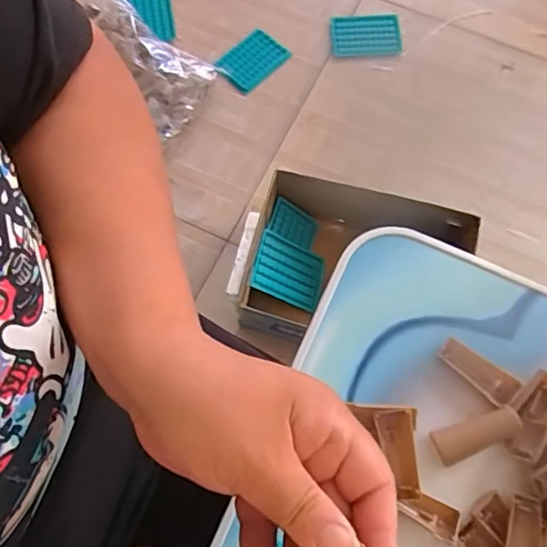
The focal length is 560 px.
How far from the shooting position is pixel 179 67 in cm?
89.2

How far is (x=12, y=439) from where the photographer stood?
0.793 ft

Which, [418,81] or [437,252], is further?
[418,81]

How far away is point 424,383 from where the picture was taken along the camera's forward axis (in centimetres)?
35.9

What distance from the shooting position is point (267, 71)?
3.459 ft

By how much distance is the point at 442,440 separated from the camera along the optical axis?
343mm

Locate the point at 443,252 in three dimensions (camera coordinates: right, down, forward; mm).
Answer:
(115, -14, 384)

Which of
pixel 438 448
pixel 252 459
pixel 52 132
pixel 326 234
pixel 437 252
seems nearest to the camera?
pixel 252 459

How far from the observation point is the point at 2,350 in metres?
0.227

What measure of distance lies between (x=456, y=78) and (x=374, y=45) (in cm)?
17.0

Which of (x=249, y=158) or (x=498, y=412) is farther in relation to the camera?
(x=249, y=158)

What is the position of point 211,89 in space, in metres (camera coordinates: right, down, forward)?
(-0.115, -0.343, 1.028)

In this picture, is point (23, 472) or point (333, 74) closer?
point (23, 472)

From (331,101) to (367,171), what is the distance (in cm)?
15.2

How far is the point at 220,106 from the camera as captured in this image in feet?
3.350

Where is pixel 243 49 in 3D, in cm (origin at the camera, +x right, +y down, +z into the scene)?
(-6.0, -43.7, 107.7)

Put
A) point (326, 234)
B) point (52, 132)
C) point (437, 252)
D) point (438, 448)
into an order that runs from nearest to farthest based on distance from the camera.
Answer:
point (52, 132), point (438, 448), point (437, 252), point (326, 234)

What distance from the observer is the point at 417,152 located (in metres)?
1.012

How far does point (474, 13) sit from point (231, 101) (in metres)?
0.529

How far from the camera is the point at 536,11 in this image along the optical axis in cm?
112.0

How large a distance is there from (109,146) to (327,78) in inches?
33.41

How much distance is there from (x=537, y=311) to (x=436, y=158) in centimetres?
68.4

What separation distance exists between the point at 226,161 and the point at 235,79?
0.558 ft
